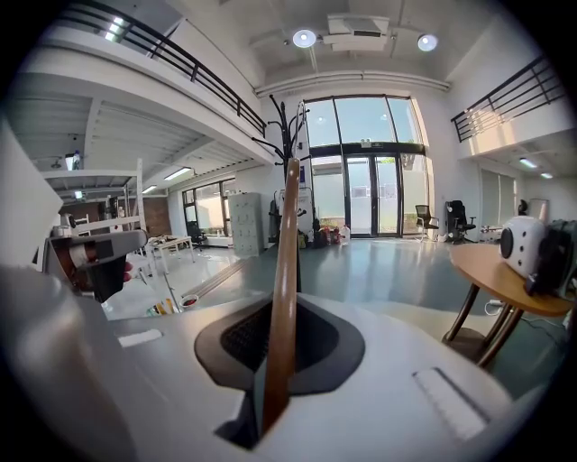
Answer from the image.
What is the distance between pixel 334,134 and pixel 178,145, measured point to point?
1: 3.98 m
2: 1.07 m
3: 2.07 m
1
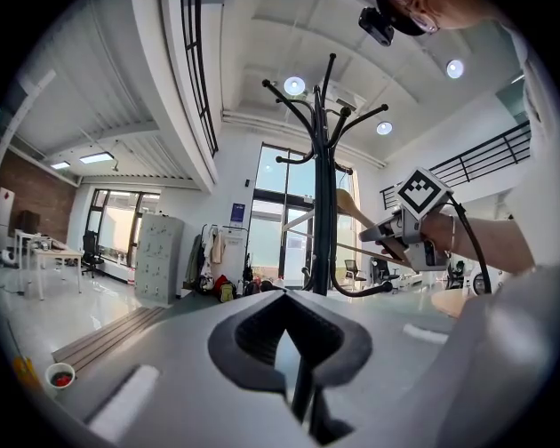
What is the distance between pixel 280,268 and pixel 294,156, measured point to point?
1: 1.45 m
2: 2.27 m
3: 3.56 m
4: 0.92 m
3
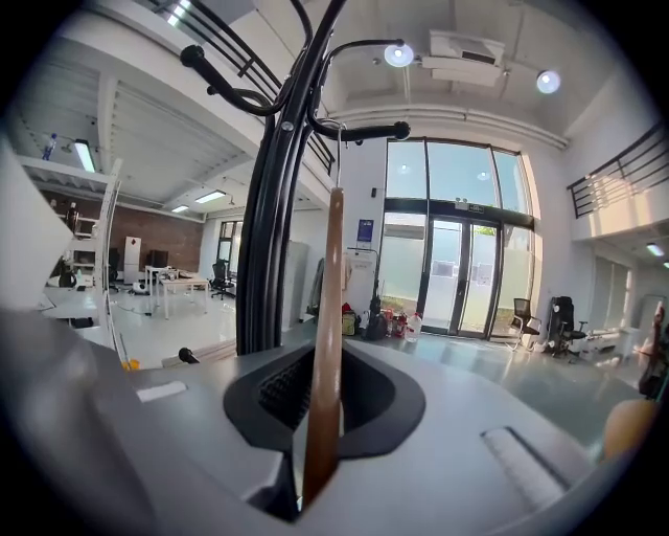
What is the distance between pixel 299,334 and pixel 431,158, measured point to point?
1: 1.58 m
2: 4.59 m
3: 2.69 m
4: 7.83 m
2
